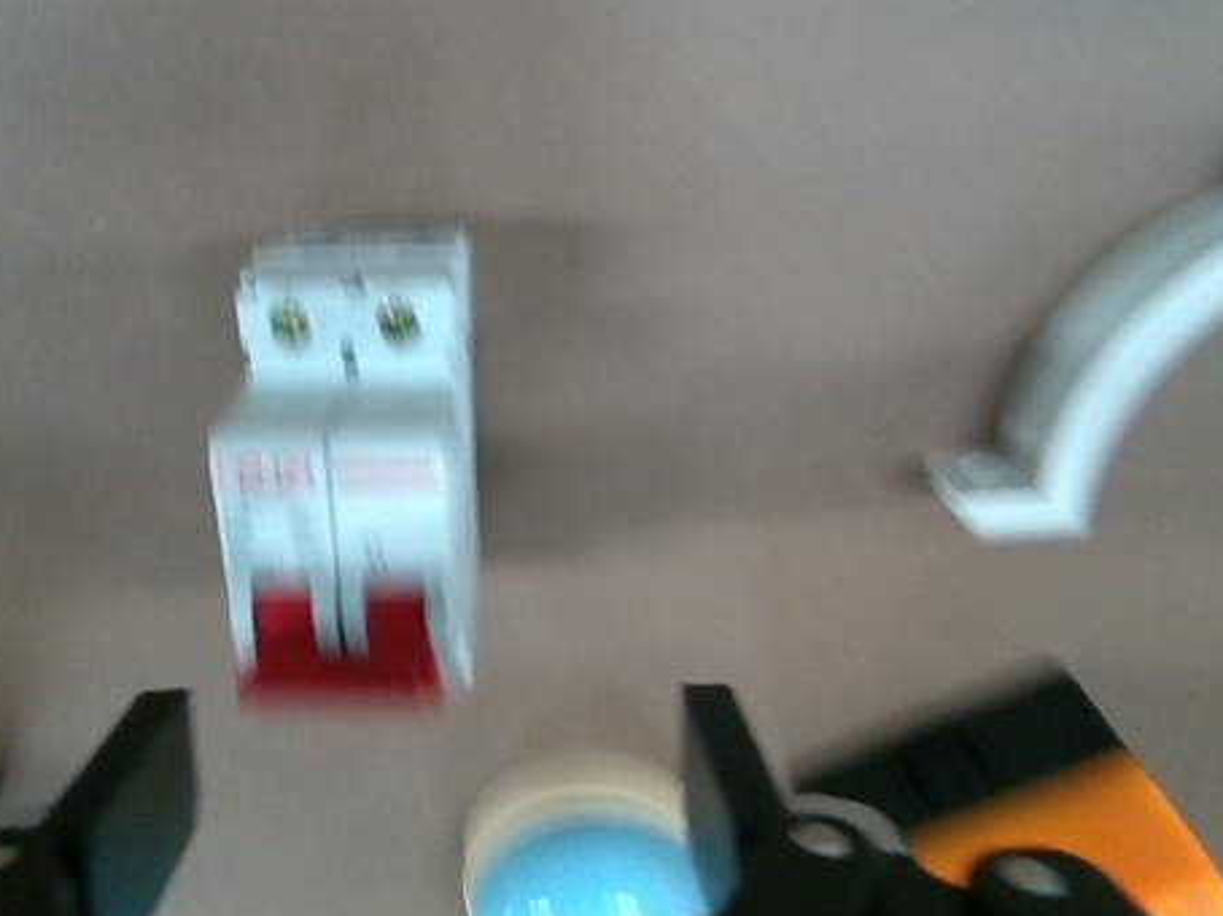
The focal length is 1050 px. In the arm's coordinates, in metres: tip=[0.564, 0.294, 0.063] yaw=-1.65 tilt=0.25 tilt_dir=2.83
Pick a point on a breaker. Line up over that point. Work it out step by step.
Breaker: at (346, 440)
Where the gripper would land: (469, 506)
Offset right in the picture ≈ -0.013 m
Offset up in the picture ≈ 0.046 m
Picture right, in the arm's axes = (cos(yaw), sin(yaw)) = (cos(-1.65), sin(-1.65)) = (-0.079, -0.997)
Picture up, in the arm's axes = (-sin(yaw), cos(yaw)) = (0.997, -0.079)
Move = offset right * picture right + offset up * picture up = -0.013 * (-0.079, -0.997) + 0.046 * (0.997, -0.079) = (0.047, 0.009) m
New position = tip + move = (0.564, 0.294) + (0.047, 0.009) = (0.611, 0.303) m
Distance to move = sqrt(0.047^2 + 0.009^2) = 0.048 m
Already lined up (within 0.02 m)? 0.048 >= 0.02, so no
